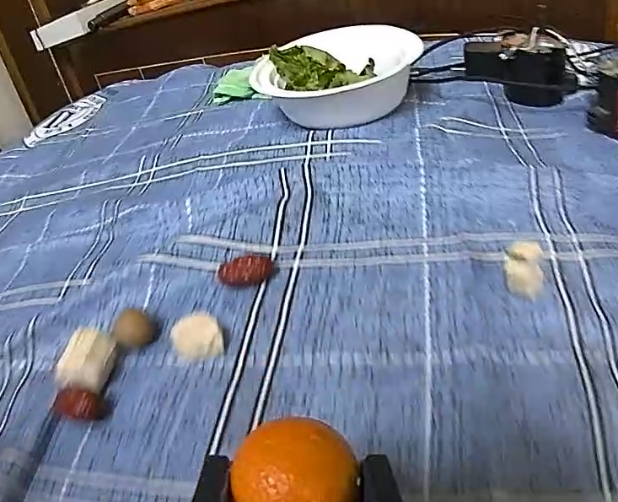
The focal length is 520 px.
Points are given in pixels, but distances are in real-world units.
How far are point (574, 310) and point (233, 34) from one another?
0.762m

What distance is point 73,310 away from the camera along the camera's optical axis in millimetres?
269

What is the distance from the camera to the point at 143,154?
1.477 feet

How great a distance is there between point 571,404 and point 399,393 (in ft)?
0.222

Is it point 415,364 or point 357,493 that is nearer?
point 357,493

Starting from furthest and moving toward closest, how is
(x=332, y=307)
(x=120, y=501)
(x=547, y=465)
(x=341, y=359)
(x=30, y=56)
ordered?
(x=30, y=56) → (x=332, y=307) → (x=341, y=359) → (x=120, y=501) → (x=547, y=465)

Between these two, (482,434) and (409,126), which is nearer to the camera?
(482,434)

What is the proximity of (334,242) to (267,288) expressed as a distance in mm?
46

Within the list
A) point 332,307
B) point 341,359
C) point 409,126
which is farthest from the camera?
point 409,126

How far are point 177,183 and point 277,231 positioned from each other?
12.9cm

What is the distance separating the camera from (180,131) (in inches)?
18.84

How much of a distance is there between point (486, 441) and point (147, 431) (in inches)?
5.40

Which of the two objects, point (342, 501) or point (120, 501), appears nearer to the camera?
point (342, 501)

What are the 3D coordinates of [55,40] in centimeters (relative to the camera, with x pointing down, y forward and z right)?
(-48.1, 97.3, -53.7)

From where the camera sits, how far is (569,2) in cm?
59.1

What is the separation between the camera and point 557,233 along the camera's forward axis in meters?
0.252

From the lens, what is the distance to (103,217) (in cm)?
36.7

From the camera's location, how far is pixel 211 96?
551 millimetres

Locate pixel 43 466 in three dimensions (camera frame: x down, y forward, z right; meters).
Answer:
(0.092, 0.195, -0.119)

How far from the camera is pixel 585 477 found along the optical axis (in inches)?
5.72

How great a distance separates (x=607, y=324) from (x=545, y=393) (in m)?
0.050

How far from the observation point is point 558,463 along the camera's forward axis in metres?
0.152

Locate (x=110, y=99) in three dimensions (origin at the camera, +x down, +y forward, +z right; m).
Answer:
(-0.203, 0.620, -0.252)
